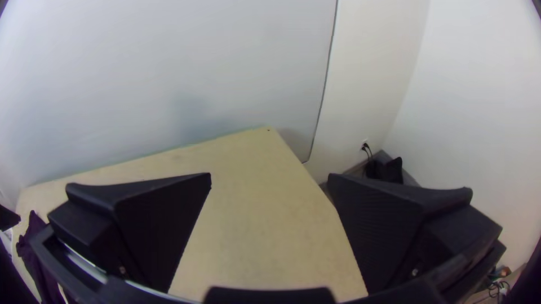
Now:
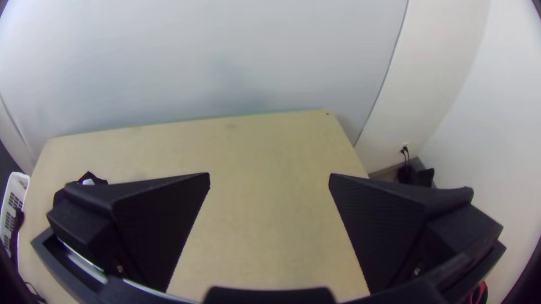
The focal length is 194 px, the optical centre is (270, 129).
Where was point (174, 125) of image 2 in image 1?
[126, 164]
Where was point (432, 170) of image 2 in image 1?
[399, 159]
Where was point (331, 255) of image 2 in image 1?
[289, 267]
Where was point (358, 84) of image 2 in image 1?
[298, 95]
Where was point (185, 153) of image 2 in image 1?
hidden
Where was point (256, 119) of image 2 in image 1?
[199, 147]
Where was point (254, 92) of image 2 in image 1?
[194, 122]
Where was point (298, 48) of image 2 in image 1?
[229, 72]
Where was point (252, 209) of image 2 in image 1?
[204, 234]
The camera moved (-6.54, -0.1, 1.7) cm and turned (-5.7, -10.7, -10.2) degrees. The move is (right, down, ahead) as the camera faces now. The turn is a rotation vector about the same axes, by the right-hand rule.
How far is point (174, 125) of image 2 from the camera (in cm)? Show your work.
In image 1: (126, 164)
Lens distortion: too large to triangulate
Estimated depth ~ 52.0 cm
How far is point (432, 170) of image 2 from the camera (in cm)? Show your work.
In image 1: (399, 159)
Lens distortion: too large to triangulate
Estimated depth ~ 117.1 cm
